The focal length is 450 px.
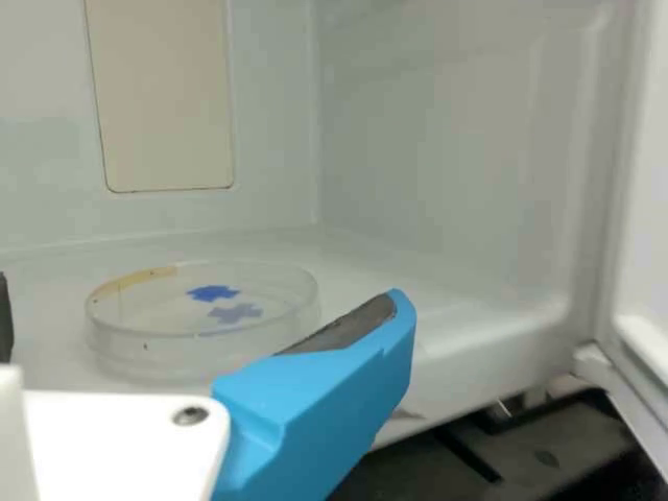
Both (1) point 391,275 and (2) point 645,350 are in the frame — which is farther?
(1) point 391,275

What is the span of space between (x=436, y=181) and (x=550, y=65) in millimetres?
98

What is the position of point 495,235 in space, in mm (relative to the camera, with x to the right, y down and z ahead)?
(90, -9, 263)

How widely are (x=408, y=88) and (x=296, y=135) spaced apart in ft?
0.467

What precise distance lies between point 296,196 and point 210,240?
98 millimetres

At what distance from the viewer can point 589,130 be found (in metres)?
0.211

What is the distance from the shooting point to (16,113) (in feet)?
1.089

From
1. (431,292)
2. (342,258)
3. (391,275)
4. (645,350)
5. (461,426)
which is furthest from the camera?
(342,258)

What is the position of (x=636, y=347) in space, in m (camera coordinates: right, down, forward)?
(0.116, 0.038, 0.179)

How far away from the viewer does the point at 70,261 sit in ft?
1.085

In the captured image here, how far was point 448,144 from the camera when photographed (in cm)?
28.9

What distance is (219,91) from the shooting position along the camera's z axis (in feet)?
1.287

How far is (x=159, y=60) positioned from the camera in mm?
367

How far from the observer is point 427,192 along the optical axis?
12.28 inches

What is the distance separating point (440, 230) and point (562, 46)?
0.125 meters

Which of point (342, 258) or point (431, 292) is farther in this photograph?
point (342, 258)

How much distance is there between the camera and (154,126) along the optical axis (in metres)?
0.375

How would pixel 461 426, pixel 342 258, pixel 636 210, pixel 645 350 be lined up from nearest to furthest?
1. pixel 645 350
2. pixel 636 210
3. pixel 461 426
4. pixel 342 258

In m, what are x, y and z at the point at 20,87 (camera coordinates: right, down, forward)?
(-0.228, -0.117, 0.330)

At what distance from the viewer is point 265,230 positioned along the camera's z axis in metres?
0.431

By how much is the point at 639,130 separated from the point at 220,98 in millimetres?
315

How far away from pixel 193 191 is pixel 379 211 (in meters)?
0.165

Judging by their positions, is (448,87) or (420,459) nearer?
(420,459)
